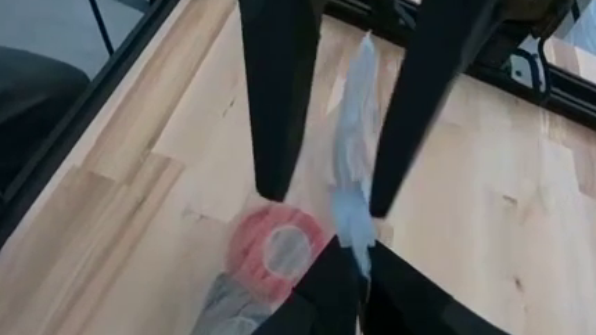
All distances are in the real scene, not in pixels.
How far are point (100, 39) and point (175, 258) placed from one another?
1418 mm

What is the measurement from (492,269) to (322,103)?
231mm

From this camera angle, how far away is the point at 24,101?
61.9cm

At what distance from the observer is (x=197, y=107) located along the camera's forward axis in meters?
0.414

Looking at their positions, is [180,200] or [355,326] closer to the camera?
[355,326]

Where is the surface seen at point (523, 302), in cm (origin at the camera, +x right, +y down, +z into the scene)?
(20.6, 12.3, 39.5)

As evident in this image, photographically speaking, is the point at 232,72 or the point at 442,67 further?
the point at 232,72

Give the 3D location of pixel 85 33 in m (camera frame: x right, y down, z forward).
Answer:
(-0.708, -0.446, 1.533)

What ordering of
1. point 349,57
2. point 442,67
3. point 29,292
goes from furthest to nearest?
point 349,57, point 29,292, point 442,67

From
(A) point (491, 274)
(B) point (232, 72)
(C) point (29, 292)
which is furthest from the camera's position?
(B) point (232, 72)

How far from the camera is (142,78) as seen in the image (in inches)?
16.36

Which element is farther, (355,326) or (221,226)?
(221,226)

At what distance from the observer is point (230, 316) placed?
12.50 inches

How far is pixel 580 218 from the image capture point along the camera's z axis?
1.566 feet

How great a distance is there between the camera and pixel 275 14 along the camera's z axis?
97 millimetres

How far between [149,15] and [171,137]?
153 mm

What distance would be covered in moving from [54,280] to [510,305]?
36.7 cm

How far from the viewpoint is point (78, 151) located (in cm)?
35.8

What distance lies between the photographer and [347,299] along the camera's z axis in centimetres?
7.1

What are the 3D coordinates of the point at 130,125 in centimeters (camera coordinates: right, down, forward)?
(-14.0, -3.5, 38.4)

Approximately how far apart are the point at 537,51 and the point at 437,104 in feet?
1.944

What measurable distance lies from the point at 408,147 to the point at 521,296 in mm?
378

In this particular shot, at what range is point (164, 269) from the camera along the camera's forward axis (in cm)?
32.5
